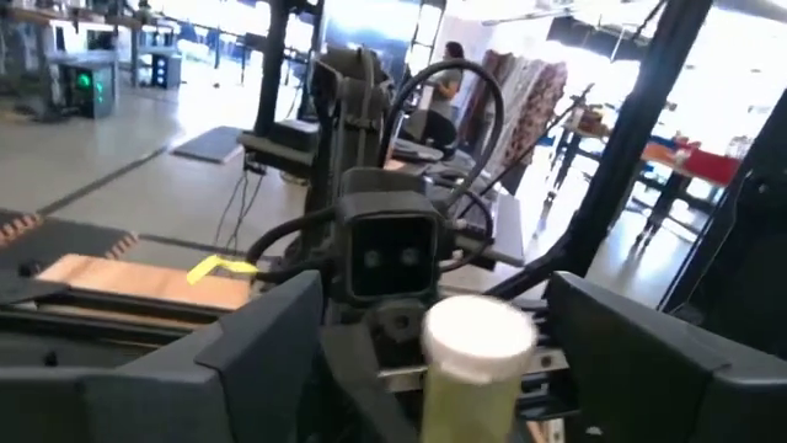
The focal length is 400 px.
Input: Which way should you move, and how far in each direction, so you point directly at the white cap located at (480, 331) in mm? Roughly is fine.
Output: right: 10 millimeters, down: 0 millimeters
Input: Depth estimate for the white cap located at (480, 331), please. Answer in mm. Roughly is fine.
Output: 94 millimeters
